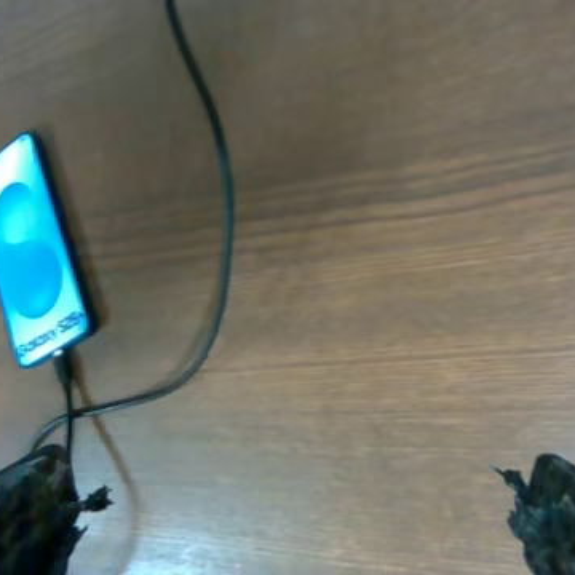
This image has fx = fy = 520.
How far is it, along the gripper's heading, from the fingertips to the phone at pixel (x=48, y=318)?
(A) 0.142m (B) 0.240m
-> B
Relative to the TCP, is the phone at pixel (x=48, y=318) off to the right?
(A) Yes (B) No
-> B
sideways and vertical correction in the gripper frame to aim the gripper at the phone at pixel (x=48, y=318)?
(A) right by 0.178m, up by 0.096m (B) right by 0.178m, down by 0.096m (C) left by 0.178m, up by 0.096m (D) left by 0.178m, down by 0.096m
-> D
